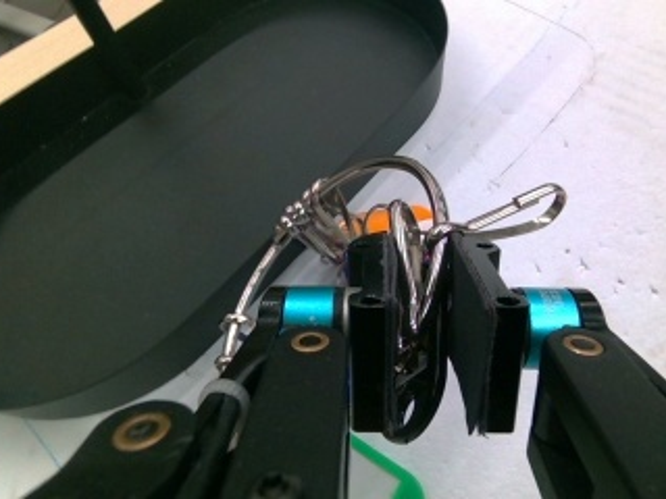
Operator: Estimate depth: the spot at (23, 25).
A) 2.778 m B) 1.327 m
Robot: B
Operator: For the log: distance between the spot at (23, 25) and the spot at (146, 375)?
A) 1.539 m B) 0.664 m C) 1.011 m D) 0.436 m
Robot: A
Operator: Depth estimate for the spot at (146, 375), please.
A) 0.365 m B) 0.177 m
Robot: B
Operator: Does the spot at (132, 252) lie beyond 0.37 m of the camera?
A) No B) Yes
Robot: A
Operator: Kindly provide the distance between the spot at (571, 302) and the spot at (213, 331).
A) 0.036 m B) 0.145 m C) 0.292 m D) 0.072 m
Robot: B
Operator: What depth would a depth sensor at the camera report for the spot at (571, 302)?
A) 0.148 m B) 0.079 m
Robot: B
